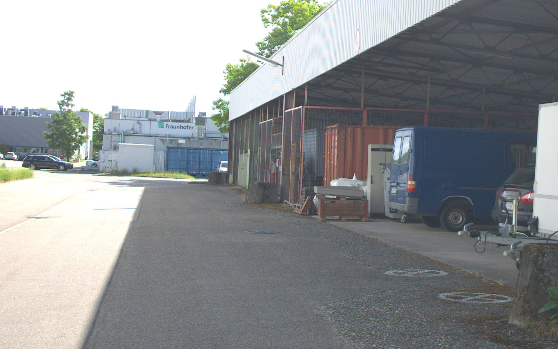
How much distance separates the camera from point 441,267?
47.6 feet

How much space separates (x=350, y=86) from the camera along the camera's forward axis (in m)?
48.0

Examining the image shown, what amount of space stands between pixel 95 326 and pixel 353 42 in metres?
15.7

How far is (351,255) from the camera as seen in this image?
53.2ft

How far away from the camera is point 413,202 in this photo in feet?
72.0

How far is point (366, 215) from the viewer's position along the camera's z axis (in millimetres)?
24925

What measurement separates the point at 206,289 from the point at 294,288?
106cm

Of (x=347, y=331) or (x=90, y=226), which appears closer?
(x=347, y=331)

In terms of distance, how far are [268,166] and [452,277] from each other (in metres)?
32.6

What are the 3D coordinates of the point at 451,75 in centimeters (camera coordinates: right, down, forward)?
(673, -367, 3848)

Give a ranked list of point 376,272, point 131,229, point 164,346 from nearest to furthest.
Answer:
point 164,346 < point 376,272 < point 131,229

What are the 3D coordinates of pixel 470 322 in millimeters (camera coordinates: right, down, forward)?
(1833, 1421, 9435)

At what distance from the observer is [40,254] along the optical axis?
15.5 meters

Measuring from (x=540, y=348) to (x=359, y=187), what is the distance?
58.0ft

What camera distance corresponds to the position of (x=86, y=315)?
381 inches

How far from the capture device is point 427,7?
17056 mm

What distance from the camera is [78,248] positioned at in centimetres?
1646

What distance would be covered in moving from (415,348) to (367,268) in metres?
6.04

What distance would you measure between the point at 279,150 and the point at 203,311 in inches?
1250

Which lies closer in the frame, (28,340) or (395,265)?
(28,340)

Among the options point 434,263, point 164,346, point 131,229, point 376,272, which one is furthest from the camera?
point 131,229

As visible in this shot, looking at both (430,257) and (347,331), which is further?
(430,257)

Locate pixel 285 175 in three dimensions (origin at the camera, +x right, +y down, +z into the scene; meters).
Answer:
(0.32, 0.18, 39.44)
